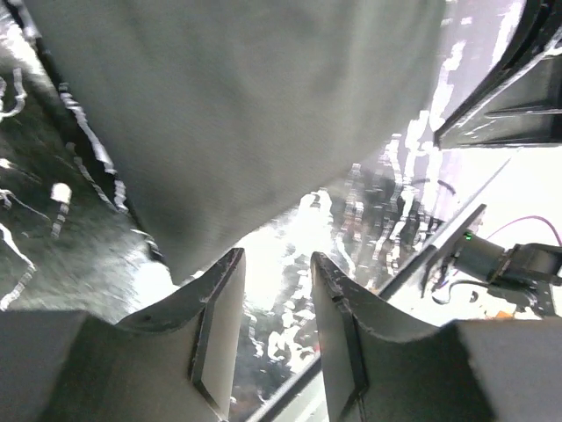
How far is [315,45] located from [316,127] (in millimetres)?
44

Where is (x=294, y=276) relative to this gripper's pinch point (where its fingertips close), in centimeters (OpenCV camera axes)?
(1.1, 2.6, 10.0)

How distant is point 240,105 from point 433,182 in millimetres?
285

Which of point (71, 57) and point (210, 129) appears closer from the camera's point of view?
point (71, 57)

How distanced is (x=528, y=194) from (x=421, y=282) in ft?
1.370

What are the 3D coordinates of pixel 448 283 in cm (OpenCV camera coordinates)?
(28.0, 11.7, 57.4)

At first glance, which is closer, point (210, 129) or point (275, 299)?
point (210, 129)

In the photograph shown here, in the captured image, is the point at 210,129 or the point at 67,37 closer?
the point at 67,37

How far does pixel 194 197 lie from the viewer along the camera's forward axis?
0.515ft

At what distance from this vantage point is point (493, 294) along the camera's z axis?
1.631 feet

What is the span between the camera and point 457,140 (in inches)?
9.66

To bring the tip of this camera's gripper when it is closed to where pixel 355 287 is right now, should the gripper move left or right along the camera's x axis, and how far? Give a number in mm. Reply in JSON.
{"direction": "right", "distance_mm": 23}

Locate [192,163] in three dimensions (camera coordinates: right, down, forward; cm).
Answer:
(-3.9, -2.2, 14.9)

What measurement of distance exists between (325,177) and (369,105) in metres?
0.056

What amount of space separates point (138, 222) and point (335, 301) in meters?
0.093

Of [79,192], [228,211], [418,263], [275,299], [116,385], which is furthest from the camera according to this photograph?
[418,263]

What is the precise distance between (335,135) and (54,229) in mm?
155

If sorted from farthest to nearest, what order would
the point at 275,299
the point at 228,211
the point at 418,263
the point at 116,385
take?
the point at 418,263, the point at 275,299, the point at 228,211, the point at 116,385

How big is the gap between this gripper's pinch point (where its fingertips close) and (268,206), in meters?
0.052

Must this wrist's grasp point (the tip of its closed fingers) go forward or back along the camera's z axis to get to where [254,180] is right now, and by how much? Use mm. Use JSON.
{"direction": "forward", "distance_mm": 30}

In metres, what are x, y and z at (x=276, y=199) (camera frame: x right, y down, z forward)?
(-0.004, -0.009, 0.197)

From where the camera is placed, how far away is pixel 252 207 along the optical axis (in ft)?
0.611

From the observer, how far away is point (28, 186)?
110 millimetres

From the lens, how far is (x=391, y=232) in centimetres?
34.4

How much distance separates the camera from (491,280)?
0.493 meters

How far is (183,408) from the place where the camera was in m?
0.069

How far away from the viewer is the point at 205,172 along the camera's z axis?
15.6 centimetres
